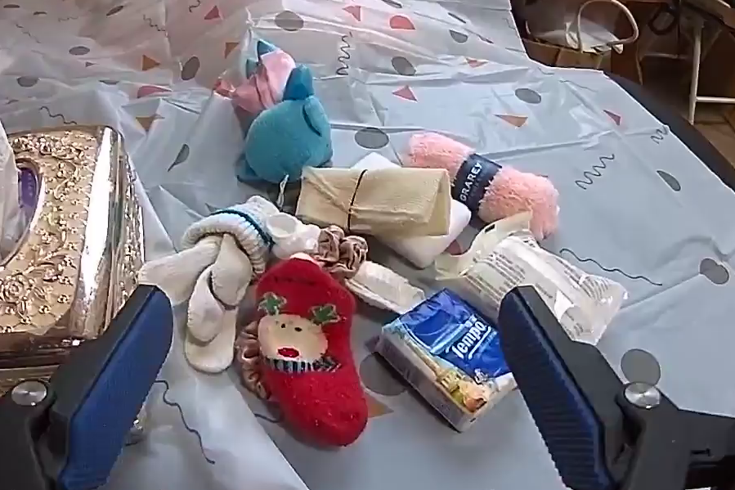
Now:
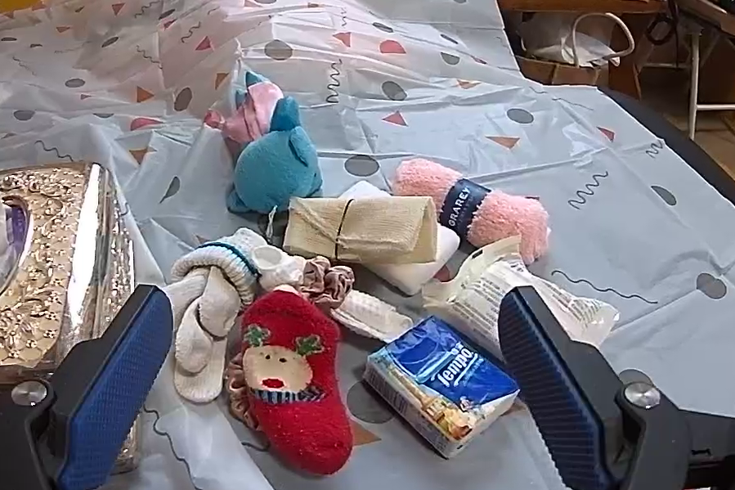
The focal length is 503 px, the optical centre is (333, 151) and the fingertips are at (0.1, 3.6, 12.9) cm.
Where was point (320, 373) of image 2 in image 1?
[335, 343]
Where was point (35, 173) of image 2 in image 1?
[46, 136]
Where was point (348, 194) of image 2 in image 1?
[360, 165]
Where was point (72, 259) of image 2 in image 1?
[86, 223]
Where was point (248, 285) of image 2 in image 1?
[261, 253]
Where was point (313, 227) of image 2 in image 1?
[326, 197]
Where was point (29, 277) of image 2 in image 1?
[41, 241]
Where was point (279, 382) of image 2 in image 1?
[294, 351]
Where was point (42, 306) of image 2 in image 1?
[55, 270]
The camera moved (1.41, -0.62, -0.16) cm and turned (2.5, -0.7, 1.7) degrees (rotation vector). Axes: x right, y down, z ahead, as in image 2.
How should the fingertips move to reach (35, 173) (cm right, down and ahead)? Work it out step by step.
Same point in image 1: (46, 136)
Lens distortion: too large to triangulate
Depth ≈ 27.7 cm
Right of the camera ≈ -18.8 cm
Down from the camera ≈ 1.4 cm
From the fingertips = (right, down, depth) - fingertips = (-18.8, 1.4, 27.7) - (0.1, 3.6, 12.9) = (-18.9, -2.2, 14.8) cm
Between the fingers? no
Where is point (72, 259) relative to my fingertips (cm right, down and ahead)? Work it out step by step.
Same point in image 1: (86, 223)
Lens distortion: too large to triangulate
Depth ≈ 22.2 cm
Right of the camera ≈ -13.0 cm
Down from the camera ≈ 5.4 cm
From the fingertips = (right, down, depth) - fingertips = (-13.0, 5.4, 22.2) - (0.1, 3.6, 12.9) = (-13.1, 1.8, 9.3) cm
Between the fingers? no
